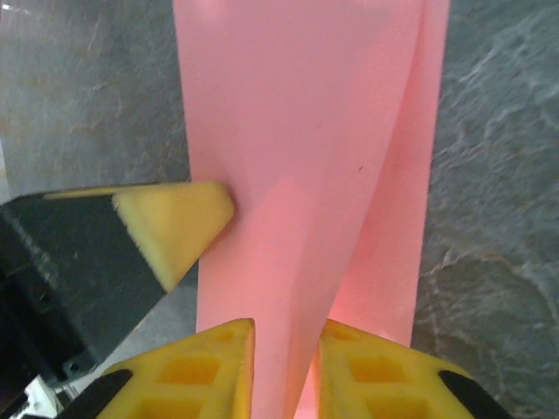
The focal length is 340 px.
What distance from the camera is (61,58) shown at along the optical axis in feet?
0.816

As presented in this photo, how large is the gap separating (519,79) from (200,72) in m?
0.111

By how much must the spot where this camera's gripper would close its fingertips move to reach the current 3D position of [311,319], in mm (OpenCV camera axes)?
(9, 3, 23)

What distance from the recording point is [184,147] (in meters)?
0.154

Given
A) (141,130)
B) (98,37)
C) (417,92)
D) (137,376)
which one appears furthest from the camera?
(98,37)

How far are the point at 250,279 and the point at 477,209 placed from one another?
8.7cm

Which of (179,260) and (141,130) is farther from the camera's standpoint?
(141,130)

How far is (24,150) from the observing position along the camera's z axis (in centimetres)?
37.6

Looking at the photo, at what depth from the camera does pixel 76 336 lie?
0.106m

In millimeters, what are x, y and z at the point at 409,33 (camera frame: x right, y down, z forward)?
(30, -41, 81)

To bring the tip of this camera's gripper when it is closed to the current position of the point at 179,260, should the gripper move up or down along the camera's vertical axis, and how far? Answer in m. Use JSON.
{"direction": "up", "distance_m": 0.018}

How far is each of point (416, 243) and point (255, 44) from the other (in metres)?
0.083

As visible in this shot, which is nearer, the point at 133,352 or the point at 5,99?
the point at 133,352

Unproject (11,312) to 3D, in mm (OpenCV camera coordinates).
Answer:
(-87, 34, 108)

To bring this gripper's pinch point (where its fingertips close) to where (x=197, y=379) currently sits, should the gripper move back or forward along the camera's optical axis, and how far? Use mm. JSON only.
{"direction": "back", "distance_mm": 22}

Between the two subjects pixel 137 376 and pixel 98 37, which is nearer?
pixel 137 376

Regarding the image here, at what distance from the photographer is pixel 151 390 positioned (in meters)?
0.058

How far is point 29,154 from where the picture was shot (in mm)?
362

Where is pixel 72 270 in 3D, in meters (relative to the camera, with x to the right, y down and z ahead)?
(-0.063, 0.019, 0.102)

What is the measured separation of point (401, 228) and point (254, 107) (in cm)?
6.5

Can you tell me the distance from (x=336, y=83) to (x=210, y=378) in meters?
0.081

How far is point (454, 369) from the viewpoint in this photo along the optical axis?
0.211ft

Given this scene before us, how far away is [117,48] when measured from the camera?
0.607ft

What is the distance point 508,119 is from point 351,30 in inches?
1.80

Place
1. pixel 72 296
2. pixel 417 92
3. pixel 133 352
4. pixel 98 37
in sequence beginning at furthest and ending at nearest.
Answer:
pixel 133 352 > pixel 98 37 > pixel 72 296 > pixel 417 92

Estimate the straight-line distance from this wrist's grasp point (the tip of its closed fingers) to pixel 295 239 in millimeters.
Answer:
33

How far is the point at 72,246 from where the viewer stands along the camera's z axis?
10.1cm
